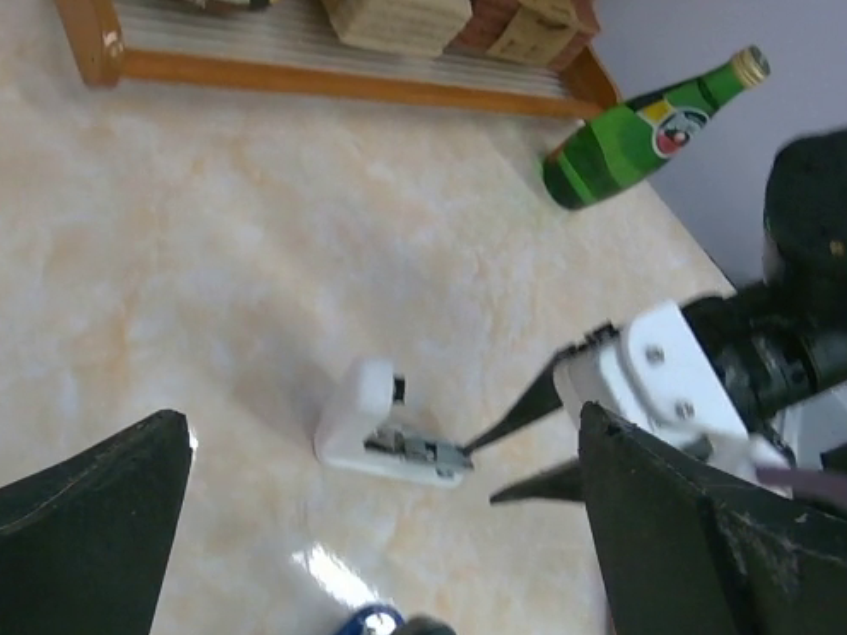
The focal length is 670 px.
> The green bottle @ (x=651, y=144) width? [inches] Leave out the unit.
2.2
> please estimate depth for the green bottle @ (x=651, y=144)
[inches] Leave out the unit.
20.8
